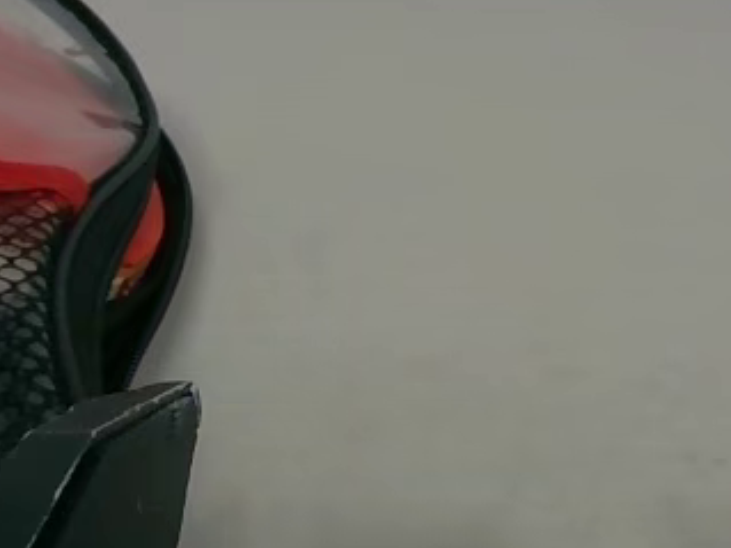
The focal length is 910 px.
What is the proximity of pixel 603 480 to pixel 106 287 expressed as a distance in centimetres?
10.0

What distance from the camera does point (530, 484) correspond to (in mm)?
160

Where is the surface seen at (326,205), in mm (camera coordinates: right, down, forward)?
(-10, -18, 244)

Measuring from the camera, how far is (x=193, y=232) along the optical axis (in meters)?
0.230

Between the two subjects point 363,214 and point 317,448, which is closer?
point 317,448

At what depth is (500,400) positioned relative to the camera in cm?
18.0

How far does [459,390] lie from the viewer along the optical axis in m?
0.181

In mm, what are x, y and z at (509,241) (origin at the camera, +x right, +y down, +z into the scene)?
(37, -8, 232)

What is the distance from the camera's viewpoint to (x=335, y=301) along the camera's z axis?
0.207 metres

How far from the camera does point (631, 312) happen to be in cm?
20.7

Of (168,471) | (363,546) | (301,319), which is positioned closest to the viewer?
(168,471)

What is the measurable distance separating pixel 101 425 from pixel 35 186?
121 mm

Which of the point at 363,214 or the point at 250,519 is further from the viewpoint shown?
the point at 363,214

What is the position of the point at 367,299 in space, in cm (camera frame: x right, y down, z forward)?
(0.1, 0.6, 20.8)

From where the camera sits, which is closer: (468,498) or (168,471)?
(168,471)

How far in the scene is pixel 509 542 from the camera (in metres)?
0.150

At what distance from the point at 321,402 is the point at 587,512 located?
0.055m

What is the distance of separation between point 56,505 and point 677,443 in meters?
0.131

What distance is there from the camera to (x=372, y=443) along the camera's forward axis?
0.168 m

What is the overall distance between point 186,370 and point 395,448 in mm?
48

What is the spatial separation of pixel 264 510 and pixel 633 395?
0.078m

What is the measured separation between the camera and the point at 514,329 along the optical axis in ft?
0.655

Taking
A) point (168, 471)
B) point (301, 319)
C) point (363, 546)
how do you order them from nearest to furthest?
point (168, 471) < point (363, 546) < point (301, 319)
